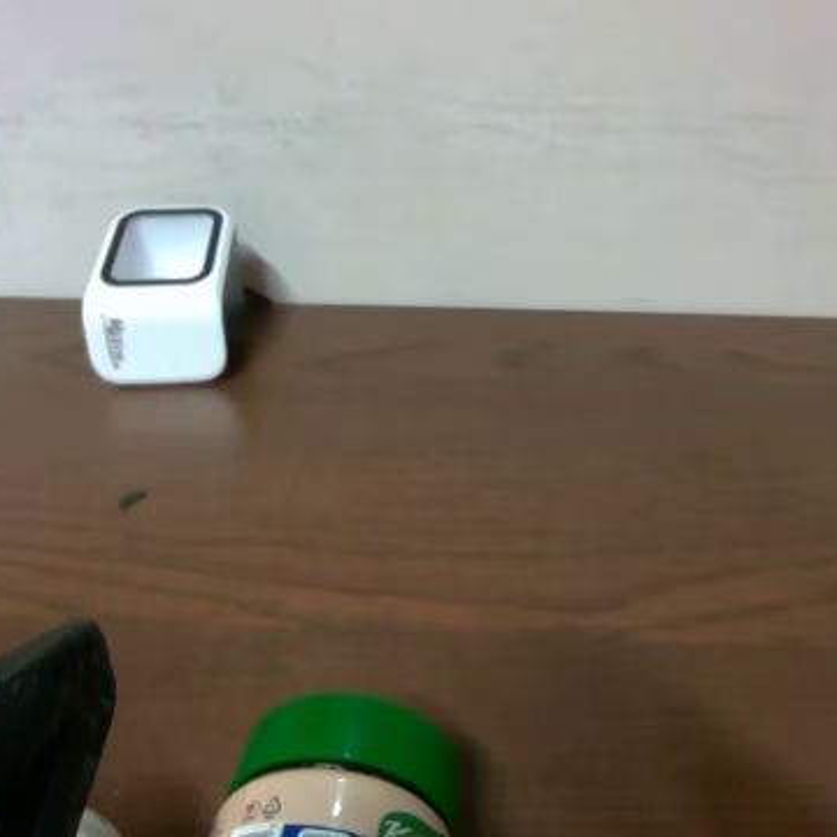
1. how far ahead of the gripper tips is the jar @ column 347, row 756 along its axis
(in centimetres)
7.0cm.
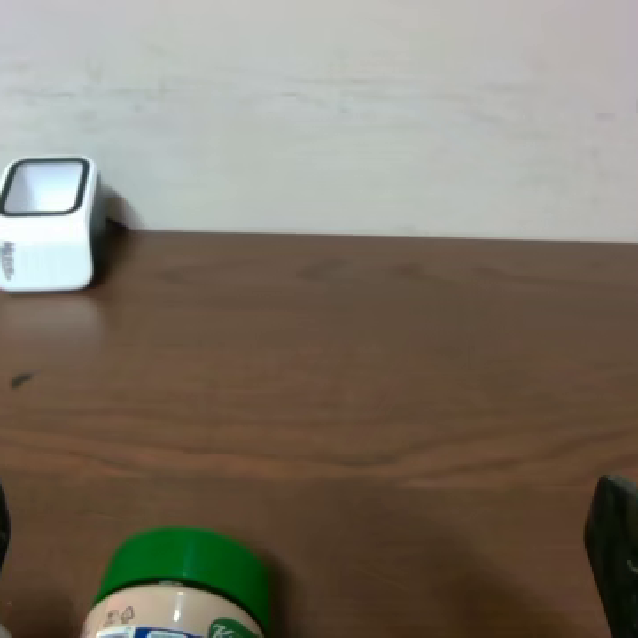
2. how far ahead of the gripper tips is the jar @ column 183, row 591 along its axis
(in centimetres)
6.5cm.
